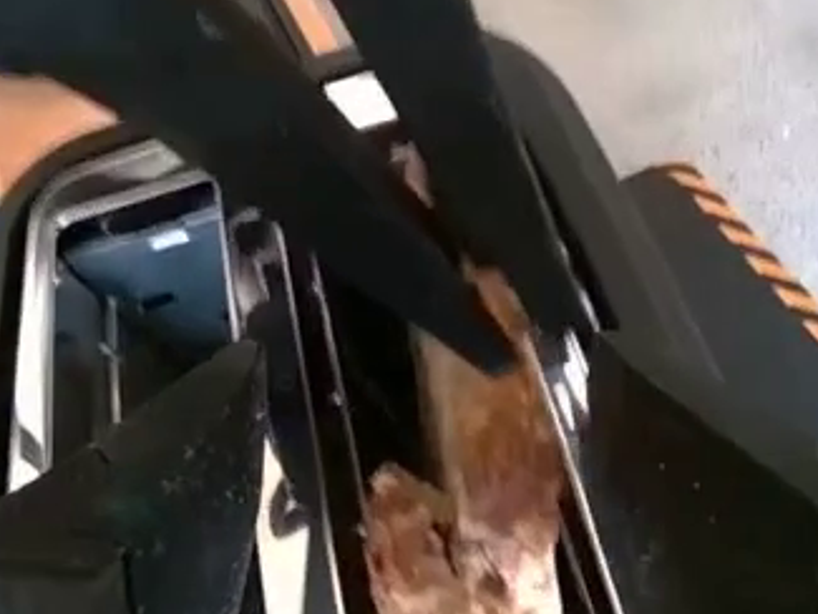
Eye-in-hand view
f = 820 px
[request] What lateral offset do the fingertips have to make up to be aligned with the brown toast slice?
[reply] Right: 0.006 metres.
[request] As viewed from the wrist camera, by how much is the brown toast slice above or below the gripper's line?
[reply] Down: 0.014 metres.
